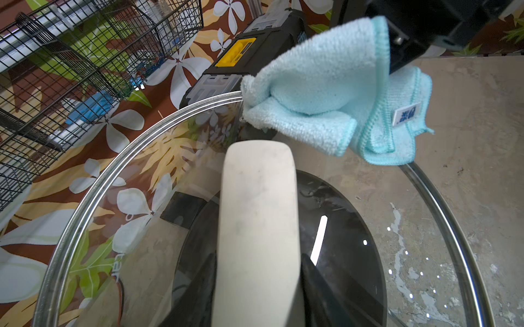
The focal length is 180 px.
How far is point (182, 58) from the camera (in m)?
0.52
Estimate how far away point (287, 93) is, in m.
0.13
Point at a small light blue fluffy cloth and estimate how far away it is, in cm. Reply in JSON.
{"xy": [326, 94], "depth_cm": 12.0}
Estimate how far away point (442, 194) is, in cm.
31.8
